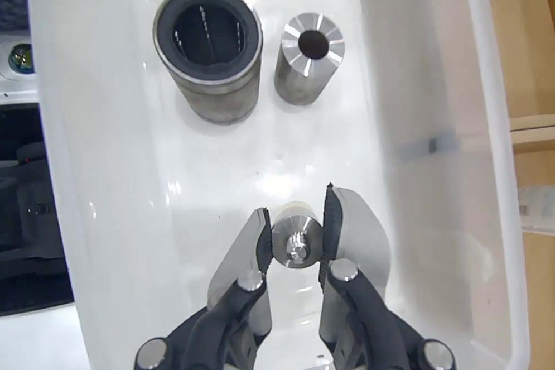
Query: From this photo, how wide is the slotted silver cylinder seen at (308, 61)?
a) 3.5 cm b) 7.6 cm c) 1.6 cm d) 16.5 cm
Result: a
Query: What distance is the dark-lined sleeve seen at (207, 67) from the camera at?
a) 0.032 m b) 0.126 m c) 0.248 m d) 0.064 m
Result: b
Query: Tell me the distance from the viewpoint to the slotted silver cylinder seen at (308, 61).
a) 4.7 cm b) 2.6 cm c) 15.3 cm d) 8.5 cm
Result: c
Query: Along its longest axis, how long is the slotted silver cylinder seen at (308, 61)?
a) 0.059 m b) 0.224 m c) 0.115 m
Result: a
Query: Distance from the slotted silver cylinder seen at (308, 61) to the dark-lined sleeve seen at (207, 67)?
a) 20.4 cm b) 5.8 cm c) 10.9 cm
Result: b
